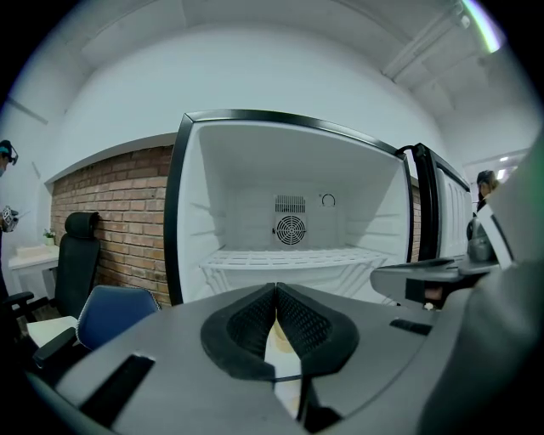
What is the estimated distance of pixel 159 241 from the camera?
1.669ft

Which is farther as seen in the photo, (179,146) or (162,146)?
(162,146)

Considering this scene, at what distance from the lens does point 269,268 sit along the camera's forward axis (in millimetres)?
185

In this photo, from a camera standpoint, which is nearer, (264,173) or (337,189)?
(264,173)

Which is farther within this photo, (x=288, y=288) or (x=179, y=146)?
(x=179, y=146)

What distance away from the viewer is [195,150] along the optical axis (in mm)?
147

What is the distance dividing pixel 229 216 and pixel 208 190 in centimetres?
14.6

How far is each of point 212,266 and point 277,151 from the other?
0.214m

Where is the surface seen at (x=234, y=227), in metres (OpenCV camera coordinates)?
(-0.109, 0.024, 0.347)

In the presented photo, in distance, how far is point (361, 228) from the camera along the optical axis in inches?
12.04

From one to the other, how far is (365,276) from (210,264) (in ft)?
1.177

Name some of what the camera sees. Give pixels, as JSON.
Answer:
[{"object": "container", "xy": [277, 338]}]

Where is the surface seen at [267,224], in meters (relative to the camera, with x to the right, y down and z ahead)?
(-0.017, 0.017, 0.360)

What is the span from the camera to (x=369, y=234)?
27.9cm

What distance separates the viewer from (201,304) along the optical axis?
2.54 inches

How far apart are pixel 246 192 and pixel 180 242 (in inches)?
9.66

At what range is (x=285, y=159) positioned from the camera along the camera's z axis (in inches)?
9.12

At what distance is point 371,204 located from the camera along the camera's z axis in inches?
10.68
